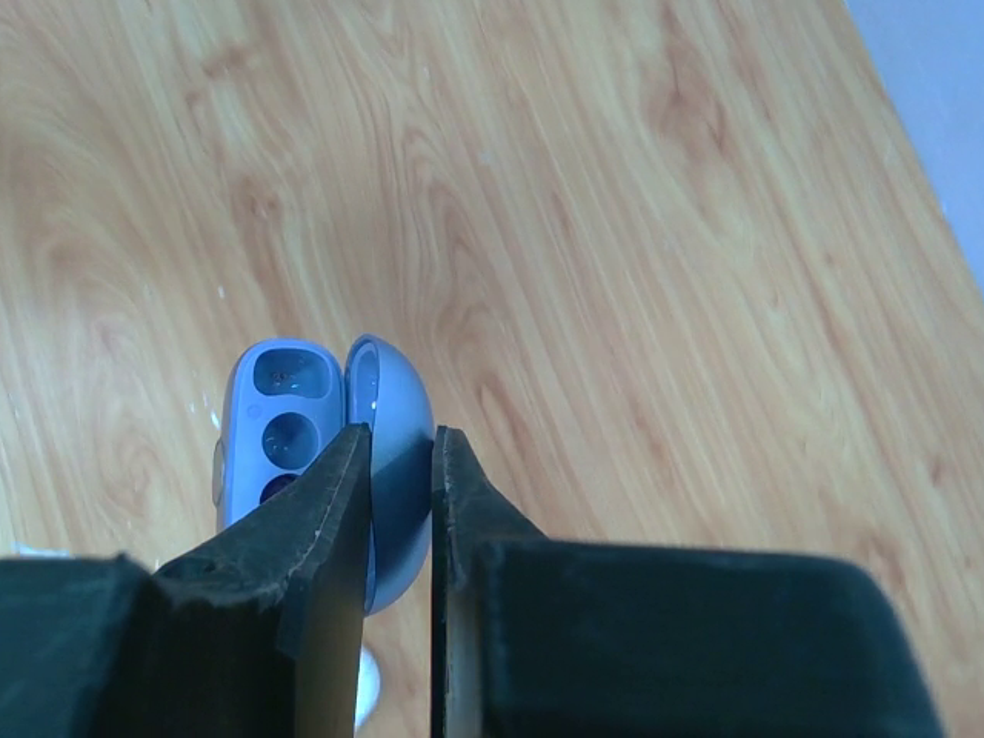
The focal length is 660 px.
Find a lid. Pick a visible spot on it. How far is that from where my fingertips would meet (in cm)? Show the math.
Where the fingertips would meet: at (392, 445), depth ~ 14.9 cm
Lid: at (386, 400), depth ~ 14.4 cm
Forward = object depth - fingertip depth = 14.4 - 14.9 = -0.5 cm
Right of the fingertips ~ -0.1 cm
Down from the fingertips ~ -1.0 cm
Straight-line distance = sqrt(forward**2 + right**2 + down**2) = sqrt((-0.5)**2 + (-0.1)**2 + (-1.0)**2) = 1.1 cm
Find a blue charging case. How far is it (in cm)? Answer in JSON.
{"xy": [288, 408], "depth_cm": 15.3}
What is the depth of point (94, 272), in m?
0.36
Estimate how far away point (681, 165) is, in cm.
42.1
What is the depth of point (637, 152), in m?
0.42
